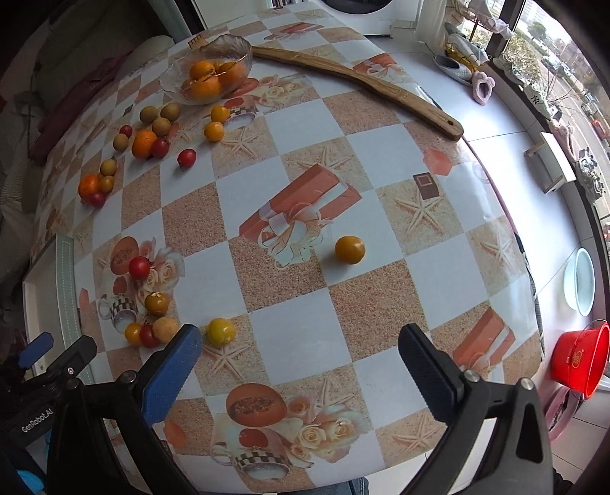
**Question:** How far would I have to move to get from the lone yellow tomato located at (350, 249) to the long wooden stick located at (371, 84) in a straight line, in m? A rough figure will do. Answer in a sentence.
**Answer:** The distance from the lone yellow tomato located at (350, 249) to the long wooden stick located at (371, 84) is 0.20 m.

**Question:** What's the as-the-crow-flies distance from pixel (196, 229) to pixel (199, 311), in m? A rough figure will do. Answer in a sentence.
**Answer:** Measured point to point, pixel (196, 229) and pixel (199, 311) are 0.07 m apart.

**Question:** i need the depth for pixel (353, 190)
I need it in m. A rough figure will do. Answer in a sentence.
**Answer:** Seen from the camera, pixel (353, 190) lies at a depth of 0.19 m.

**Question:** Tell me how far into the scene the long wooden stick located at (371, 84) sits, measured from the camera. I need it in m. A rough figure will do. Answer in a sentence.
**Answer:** The distance between the lens and the long wooden stick located at (371, 84) is 0.20 m.

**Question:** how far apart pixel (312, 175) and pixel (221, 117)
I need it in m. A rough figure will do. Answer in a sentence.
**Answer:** The distance from pixel (312, 175) to pixel (221, 117) is 0.13 m.

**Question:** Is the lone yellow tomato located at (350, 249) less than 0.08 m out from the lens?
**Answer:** No.

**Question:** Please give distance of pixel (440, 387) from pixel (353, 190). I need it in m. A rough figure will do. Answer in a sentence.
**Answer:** The straight-line distance between pixel (440, 387) and pixel (353, 190) is 0.16 m.

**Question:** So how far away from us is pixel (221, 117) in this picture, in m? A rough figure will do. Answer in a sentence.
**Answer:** The z-distance from the camera to pixel (221, 117) is 0.21 m.

